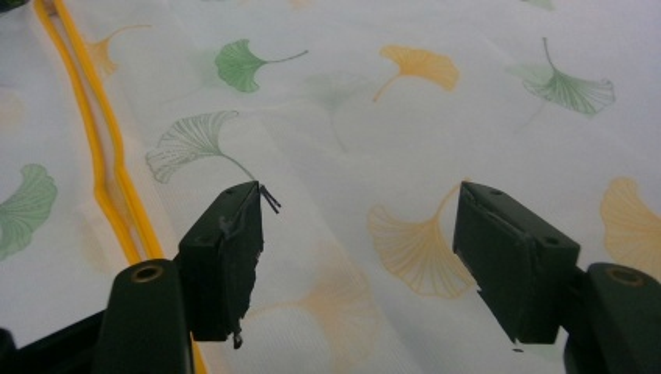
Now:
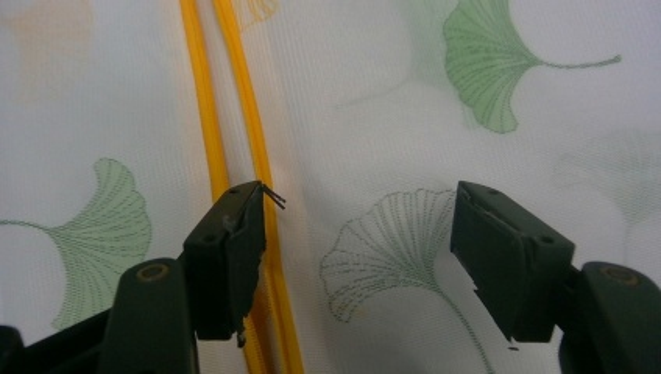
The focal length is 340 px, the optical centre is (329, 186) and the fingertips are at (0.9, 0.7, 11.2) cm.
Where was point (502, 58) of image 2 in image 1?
[247, 65]
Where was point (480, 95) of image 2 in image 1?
[238, 80]
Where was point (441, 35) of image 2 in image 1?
[214, 64]
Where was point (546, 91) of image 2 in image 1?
[272, 71]
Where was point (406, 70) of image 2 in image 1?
[198, 84]
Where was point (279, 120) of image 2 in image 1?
[129, 121]
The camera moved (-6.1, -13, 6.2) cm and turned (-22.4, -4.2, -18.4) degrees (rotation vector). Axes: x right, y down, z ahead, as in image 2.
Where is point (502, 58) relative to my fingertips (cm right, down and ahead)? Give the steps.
In image 1: (247, 65)
Lens distortion: small
Corrected for the turn = (247, 65) rotated by (22.4, 4.2, 18.4) degrees = (332, -138)
Parallax in y = -138 − 58 = -196 px
Pixels from centre = -138 − 186 = -324 px
Depth = (focal length × move down − pixels from centre × move ahead) / parallax = (340 × (-13) − (-324) × 6.2) / (-196) = (-4420 − (-2008.8)) / (-196) = -2411.2 / (-196) = 12.3 cm
Right of the camera = (x − centre x) × depth / focal length = (502 − 329) × 12.3 / 340 = 6.3 cm
Down from the camera = (y − centre y) × depth / focal length = (58 − 186) × 12.3 / 340 = -4.6 cm
From the fingertips = (right, down, depth) − fingertips = (6.3, -4.6, 12.3) − (0.9, 0.7, 11.2) = (5.4, -5.3, 1.1) cm
Between the fingers? no
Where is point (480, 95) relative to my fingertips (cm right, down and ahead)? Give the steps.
In image 1: (238, 80)
Lens distortion: small
Corrected for the turn = (238, 80) rotated by (22.4, 4.2, 18.4) degrees = (316, -119)
Parallax in y = -119 − 95 = -214 px
Pixels from centre = -119 − 186 = -305 px
Depth = (focal length × move down − pixels from centre × move ahead) / parallax = (340 × (-13) − (-305) × 6.2) / (-214) = (-4420 − (-1891)) / (-214) = -2529 / (-214) = 11.8 cm
Right of the camera = (x − centre x) × depth / focal length = (480 − 329) × 11.8 / 340 = 5.2 cm
Down from the camera = (y − centre y) × depth / focal length = (95 − 186) × 11.8 / 340 = -3.2 cm
From the fingertips = (right, down, depth) − fingertips = (5.2, -3.2, 11.8) − (0.9, 0.7, 11.2) = (4.3, -3.9, 0.6) cm
Between the fingers? no
